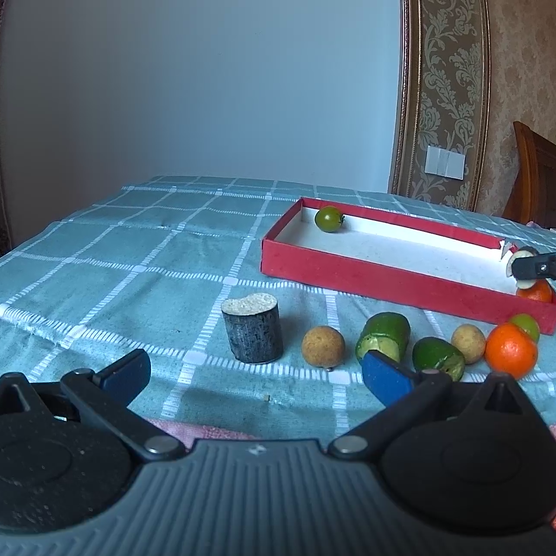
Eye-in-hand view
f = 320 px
The brown longan measures 27mm across.
Taking depth into account, the orange @ (510, 350) and the brown longan @ (323, 344) are 135mm apart.
In this photo, of the orange and the teal checked cloth, the one closer to the camera is the orange.
